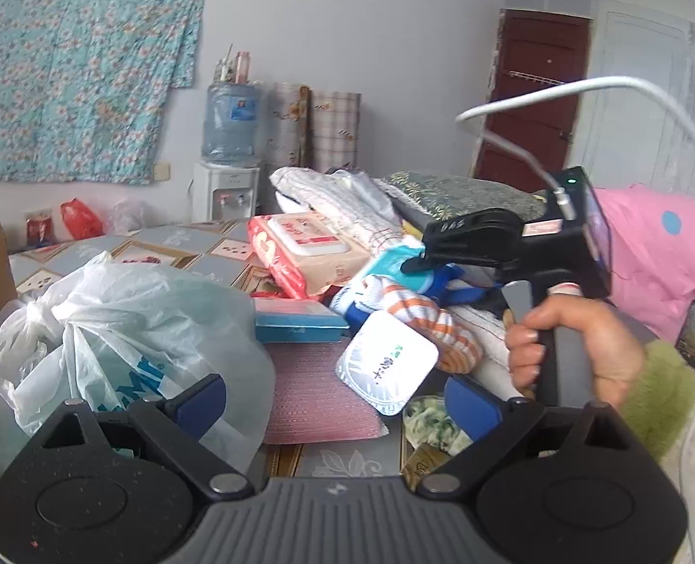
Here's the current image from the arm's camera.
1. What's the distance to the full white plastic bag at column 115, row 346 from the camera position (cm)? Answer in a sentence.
From where the picture was taken, the full white plastic bag at column 115, row 346 is about 16.1 cm away.
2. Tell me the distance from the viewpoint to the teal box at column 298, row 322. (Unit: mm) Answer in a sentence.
The teal box at column 298, row 322 is at a depth of 269 mm.
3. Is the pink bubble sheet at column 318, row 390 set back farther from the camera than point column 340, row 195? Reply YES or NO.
NO.
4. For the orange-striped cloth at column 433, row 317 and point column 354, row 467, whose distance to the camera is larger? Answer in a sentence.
Between point column 354, row 467 and the orange-striped cloth at column 433, row 317, the one that lies farther from the camera is the orange-striped cloth at column 433, row 317.
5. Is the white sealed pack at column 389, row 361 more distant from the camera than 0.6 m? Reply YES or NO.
NO.
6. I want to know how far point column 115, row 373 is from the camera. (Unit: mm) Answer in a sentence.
The range from the camera to point column 115, row 373 is 150 mm.
